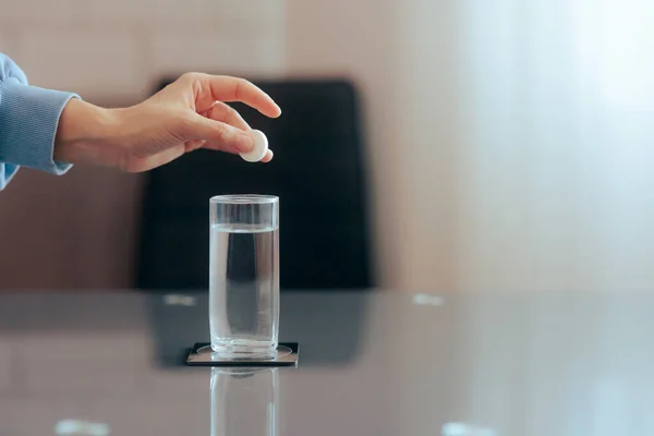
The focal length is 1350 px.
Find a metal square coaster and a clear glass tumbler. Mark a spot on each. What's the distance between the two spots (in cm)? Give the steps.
Metal square coaster: at (214, 360), depth ≈ 116.3 cm
Clear glass tumbler: at (244, 276), depth ≈ 115.8 cm
Difference in the image plane ≈ 7.7 cm
Depth difference = 116.3 - 115.8 = 0.5 cm
Distance = √(difference in the image plane² + depth difference²) = √(7.7² + 0.5²) = 7.7 cm
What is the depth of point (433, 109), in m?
1.64
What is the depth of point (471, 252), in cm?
166.6
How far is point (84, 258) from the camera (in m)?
1.66
